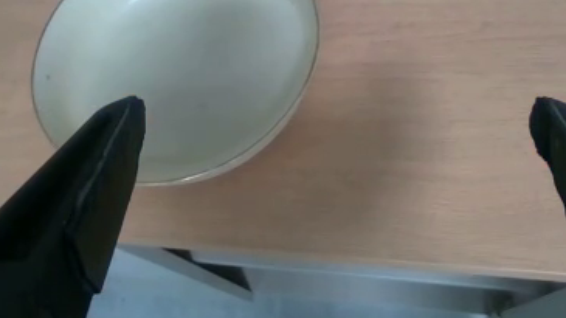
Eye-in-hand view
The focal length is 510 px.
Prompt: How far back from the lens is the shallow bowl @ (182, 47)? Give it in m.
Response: 0.279 meters.

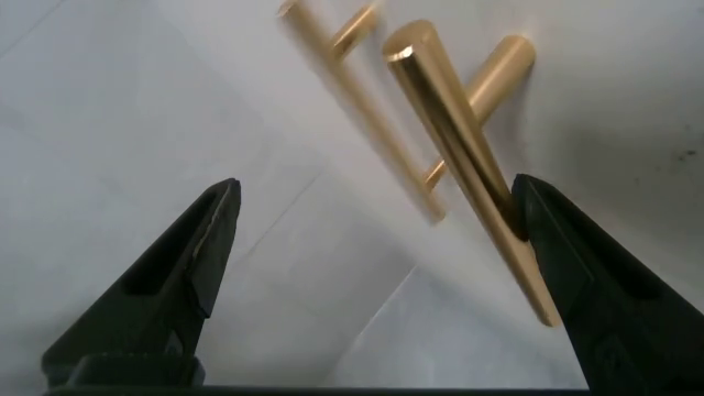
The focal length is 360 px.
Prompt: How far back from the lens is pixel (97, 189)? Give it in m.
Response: 0.496 meters.

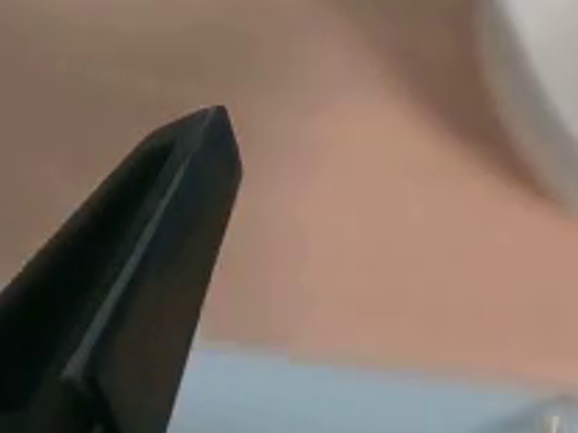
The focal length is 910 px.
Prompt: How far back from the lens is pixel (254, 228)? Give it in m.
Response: 0.248 meters.

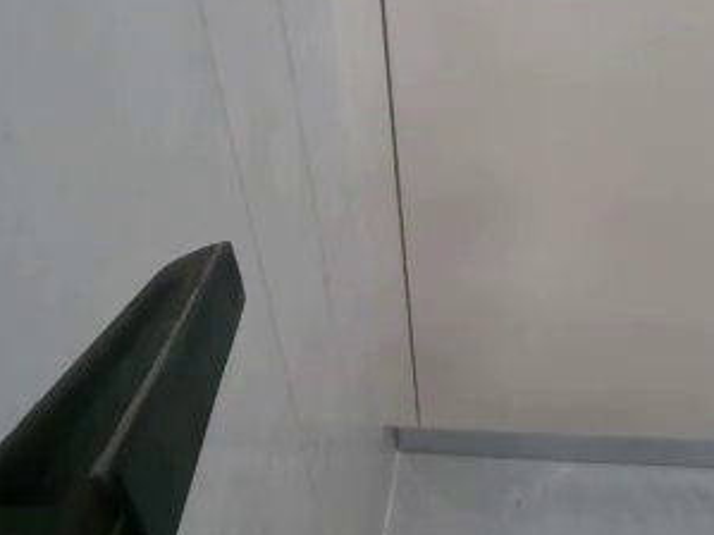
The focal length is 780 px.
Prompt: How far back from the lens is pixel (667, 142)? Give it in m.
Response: 0.593 meters.

